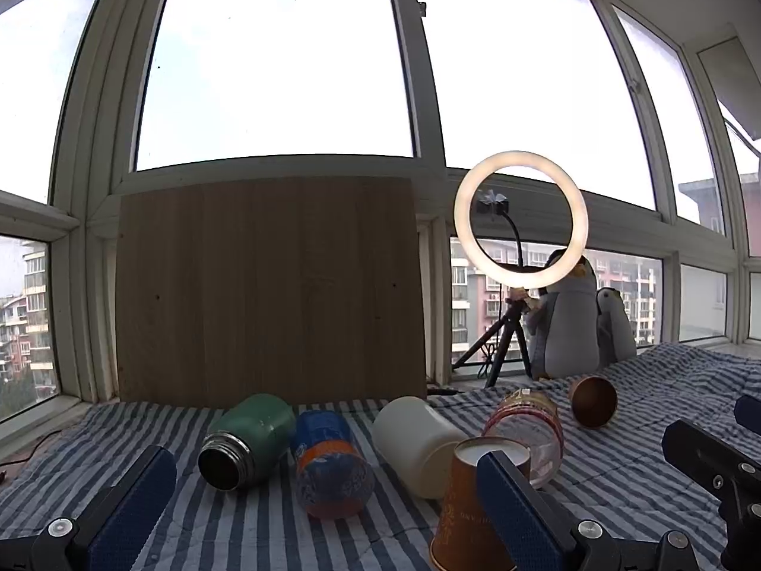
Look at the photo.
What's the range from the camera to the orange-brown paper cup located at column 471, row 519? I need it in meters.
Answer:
0.187 m
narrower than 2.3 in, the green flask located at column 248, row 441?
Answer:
no
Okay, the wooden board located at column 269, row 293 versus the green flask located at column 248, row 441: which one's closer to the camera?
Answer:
the green flask
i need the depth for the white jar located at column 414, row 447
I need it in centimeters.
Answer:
29.5 cm
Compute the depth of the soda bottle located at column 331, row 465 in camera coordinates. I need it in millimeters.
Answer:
275 mm
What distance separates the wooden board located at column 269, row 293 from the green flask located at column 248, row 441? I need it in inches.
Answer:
12.6 in
